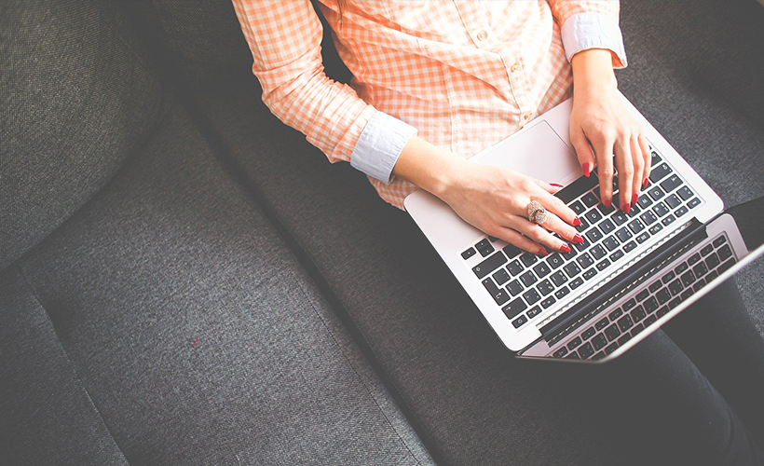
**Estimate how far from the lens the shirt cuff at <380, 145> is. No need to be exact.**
0.70 m from the camera.

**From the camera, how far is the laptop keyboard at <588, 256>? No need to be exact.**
Depth: 0.67 m.

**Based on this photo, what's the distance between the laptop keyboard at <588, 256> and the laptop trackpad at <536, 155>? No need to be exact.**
Around 0.14 m, point to point.

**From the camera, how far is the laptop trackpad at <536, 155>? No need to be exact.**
0.71 m, roughly.

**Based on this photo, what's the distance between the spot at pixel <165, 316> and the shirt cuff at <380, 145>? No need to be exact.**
~0.37 m

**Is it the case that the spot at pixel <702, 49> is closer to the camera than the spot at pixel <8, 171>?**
No.

